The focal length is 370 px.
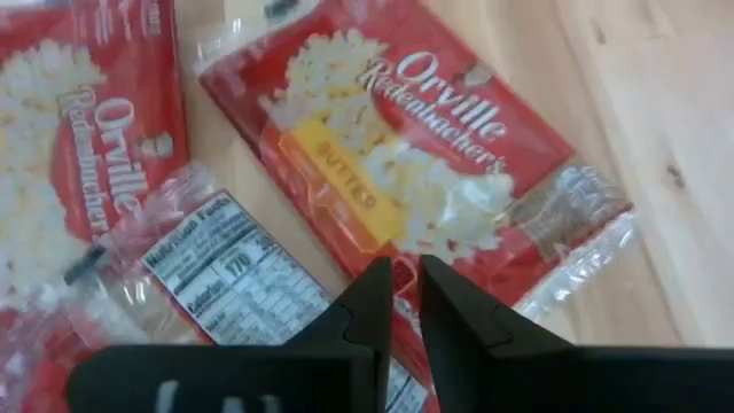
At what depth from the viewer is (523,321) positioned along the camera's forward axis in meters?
0.07

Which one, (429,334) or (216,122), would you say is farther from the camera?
(216,122)

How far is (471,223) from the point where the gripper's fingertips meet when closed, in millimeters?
37

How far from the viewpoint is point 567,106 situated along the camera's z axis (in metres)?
0.17

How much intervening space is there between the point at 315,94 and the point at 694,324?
0.17 m

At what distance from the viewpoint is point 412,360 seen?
0.384ft

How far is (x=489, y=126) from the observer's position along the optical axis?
14.6cm

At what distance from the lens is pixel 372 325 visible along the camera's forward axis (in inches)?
2.59

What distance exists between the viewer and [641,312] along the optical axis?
0.14m

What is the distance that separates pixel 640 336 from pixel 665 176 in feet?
0.23

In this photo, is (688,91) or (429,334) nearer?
(429,334)

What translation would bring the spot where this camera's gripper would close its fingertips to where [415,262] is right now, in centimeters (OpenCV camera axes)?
(0.6, 0.0, 1.8)

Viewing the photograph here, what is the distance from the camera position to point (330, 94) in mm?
152

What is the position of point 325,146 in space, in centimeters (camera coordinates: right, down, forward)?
(-1.6, -2.3, 14.3)

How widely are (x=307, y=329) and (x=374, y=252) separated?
65 mm

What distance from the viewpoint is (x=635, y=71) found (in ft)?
0.59

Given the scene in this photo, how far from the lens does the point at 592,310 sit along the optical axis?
14.4cm

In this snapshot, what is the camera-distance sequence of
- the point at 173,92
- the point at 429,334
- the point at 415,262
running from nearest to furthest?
1. the point at 429,334
2. the point at 415,262
3. the point at 173,92

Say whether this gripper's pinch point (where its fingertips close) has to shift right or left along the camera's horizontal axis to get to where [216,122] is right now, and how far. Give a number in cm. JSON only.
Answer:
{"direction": "left", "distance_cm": 8.2}

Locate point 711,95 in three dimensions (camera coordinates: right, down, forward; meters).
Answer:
(0.162, -0.052, 0.173)

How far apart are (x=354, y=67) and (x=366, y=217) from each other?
0.07 metres

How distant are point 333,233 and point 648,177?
140mm

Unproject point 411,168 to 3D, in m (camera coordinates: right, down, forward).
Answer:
(0.016, -0.015, 0.139)

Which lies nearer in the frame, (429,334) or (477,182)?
(429,334)

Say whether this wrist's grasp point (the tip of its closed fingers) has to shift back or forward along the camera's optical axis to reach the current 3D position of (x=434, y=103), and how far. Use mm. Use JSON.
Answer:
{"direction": "forward", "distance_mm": 40}

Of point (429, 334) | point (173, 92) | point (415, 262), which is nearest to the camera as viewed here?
point (429, 334)

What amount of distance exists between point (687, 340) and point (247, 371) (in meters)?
0.17
